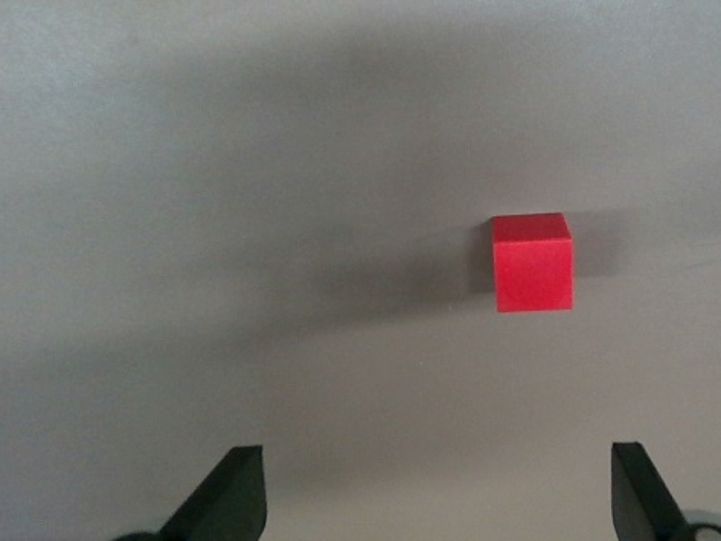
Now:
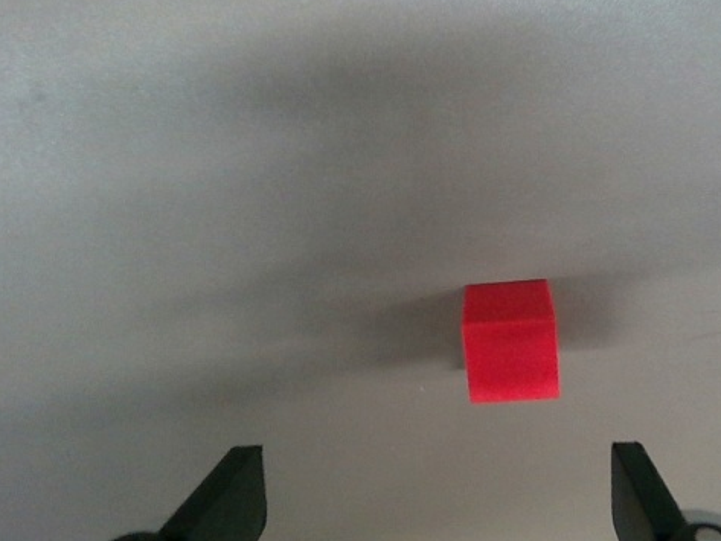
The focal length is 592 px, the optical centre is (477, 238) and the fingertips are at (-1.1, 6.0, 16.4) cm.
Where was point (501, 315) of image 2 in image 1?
[526, 236]
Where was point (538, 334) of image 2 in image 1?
[558, 252]
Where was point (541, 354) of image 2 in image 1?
[560, 269]
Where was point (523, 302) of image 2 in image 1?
[544, 228]
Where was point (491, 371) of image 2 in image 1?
[516, 282]
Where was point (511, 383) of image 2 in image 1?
[533, 294]
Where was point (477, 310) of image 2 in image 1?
[505, 232]
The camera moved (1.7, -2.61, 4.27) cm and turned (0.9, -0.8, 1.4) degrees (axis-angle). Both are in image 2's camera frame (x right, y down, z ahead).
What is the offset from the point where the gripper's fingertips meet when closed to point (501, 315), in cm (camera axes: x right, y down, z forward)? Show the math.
In image 1: (526, 236)
Lens distortion: small
Without the rotation = (526, 236) rotated by (-0.9, 0.8, -1.4) degrees = (534, 244)
Shift in y = 244 − 315 = -71 px
Pixels from centre = 244 − 238 = 6 px
Depth = (focal length × move down − pixels from centre × move ahead) ÷ shift = (592 × (-2.61) − 6 × 4.27) ÷ (-71) = (-1545.12 − 25.62) ÷ (-71) = -1570.74 ÷ (-71) = 22.1 cm
Right of the camera = (x − centre x) × depth ÷ focal length = (501 − 477) × 22.1 ÷ 592 = 0.9 cm
Down from the camera = (y − centre y) × depth ÷ focal length = (315 − 238) × 22.1 ÷ 592 = 2.9 cm
From the fingertips = (right, down, depth) − fingertips = (0.9, 2.9, 22.1) − (-1.1, 6.0, 16.4) = (2.0, -3.1, 5.7) cm
Between the fingers? no
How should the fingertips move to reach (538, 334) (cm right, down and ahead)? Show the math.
In image 1: (558, 252)
Lens distortion: small
Without the rotation = (558, 252) rotated by (-0.9, 0.8, -1.4) degrees = (567, 259)
Shift in y = 259 − 334 = -75 px
Pixels from centre = 259 − 238 = 21 px
Depth = (focal length × move down − pixels from centre × move ahead) ÷ shift = (592 × (-2.61) − 21 × 4.27) ÷ (-75) = (-1545.12 − 89.67) ÷ (-75) = -1634.79 ÷ (-75) = 21.8 cm
Right of the camera = (x − centre x) × depth ÷ focal length = (538 − 477) × 21.8 ÷ 592 = 2.2 cm
Down from the camera = (y − centre y) × depth ÷ focal length = (334 − 238) × 21.8 ÷ 592 = 3.5 cm
From the fingertips = (right, down, depth) − fingertips = (2.2, 3.5, 21.8) − (-1.1, 6.0, 16.4) = (3.3, -2.5, 5.4) cm
Between the fingers? no
